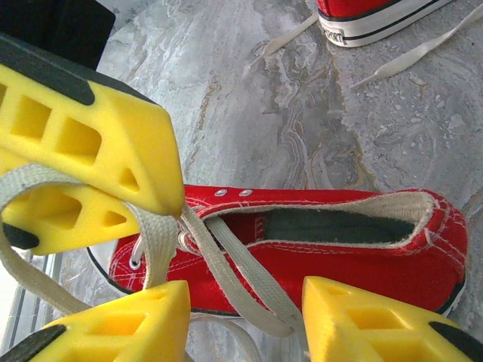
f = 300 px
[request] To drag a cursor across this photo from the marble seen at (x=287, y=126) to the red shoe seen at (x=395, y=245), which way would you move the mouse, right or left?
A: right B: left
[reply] A
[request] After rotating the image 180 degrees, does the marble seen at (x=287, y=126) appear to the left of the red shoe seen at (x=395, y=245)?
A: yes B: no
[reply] B
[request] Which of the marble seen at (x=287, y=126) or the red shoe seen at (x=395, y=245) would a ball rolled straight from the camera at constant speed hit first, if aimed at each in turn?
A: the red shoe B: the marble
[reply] A
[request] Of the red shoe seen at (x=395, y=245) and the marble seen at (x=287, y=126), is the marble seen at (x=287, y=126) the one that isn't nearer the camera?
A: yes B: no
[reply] A
